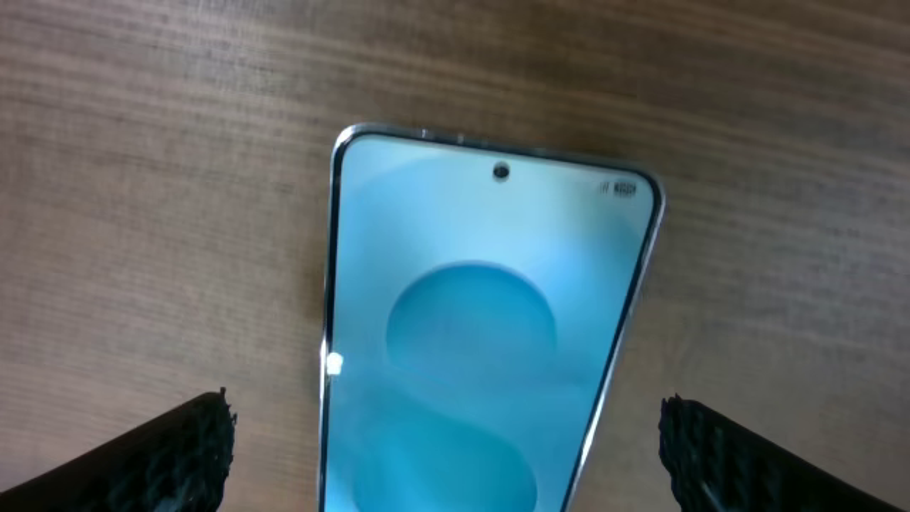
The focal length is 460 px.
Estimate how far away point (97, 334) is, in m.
0.122
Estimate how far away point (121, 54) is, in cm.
10.0
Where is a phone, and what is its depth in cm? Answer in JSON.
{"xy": [491, 236], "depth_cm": 10.4}
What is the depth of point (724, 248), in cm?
11.6
